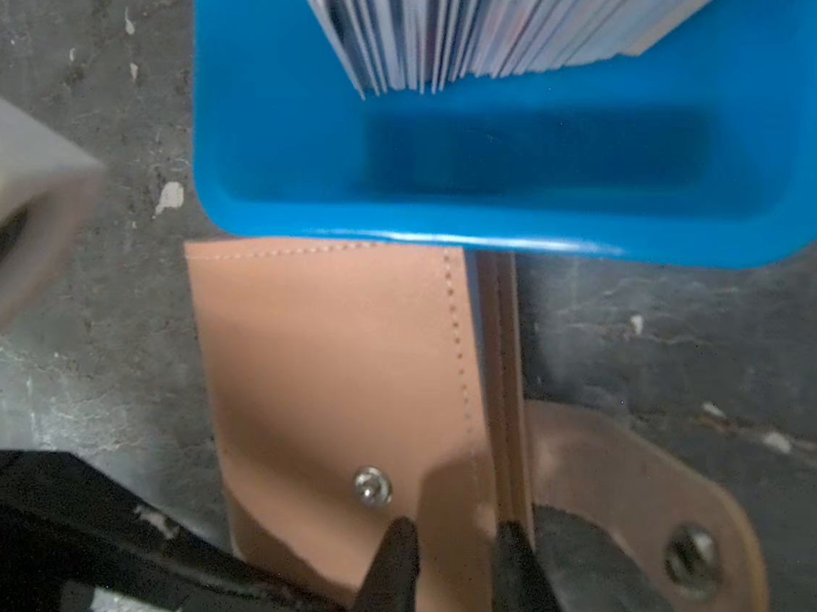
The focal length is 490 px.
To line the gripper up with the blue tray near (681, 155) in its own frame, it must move 6 centimeters up.
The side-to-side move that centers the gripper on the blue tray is 4 centimeters right.
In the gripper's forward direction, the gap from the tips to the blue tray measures 3 centimeters.
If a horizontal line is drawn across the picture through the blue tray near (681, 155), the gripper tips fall below it.
